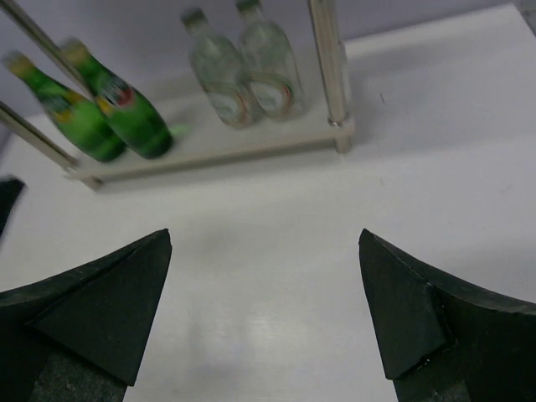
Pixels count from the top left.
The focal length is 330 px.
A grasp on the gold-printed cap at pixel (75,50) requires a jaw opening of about 26 mm.
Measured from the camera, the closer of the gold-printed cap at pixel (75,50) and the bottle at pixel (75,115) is the gold-printed cap.
